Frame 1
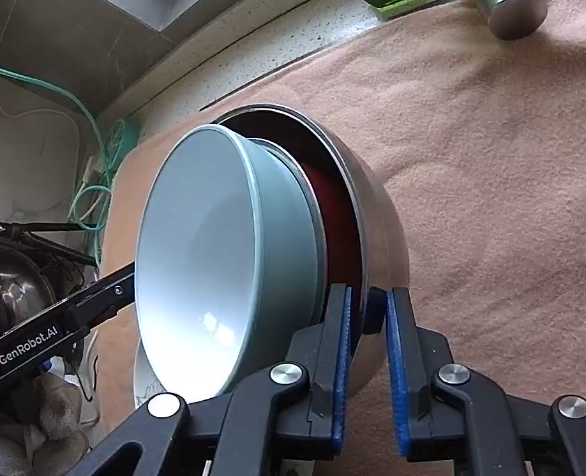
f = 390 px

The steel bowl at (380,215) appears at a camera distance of 128 millimetres.
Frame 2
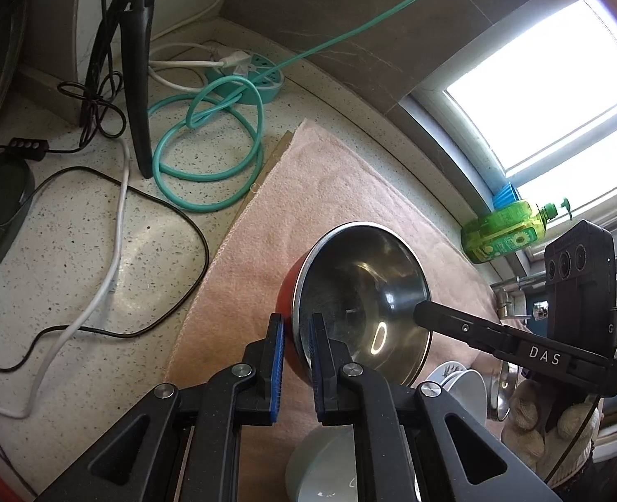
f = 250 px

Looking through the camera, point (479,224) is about 470 millimetres away.
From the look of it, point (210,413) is 56 millimetres from the camera.
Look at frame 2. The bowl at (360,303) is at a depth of 181 millimetres.
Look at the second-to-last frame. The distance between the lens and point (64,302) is 156 millimetres.
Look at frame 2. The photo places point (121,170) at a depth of 187 millimetres.
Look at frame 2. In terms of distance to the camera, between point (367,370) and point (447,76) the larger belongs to point (447,76).
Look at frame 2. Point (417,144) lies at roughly 422 millimetres from the camera.
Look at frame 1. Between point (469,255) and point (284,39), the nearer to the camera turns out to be point (469,255).
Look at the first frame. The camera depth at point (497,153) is 207 millimetres.
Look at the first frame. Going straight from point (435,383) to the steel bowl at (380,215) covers 65 millimetres.
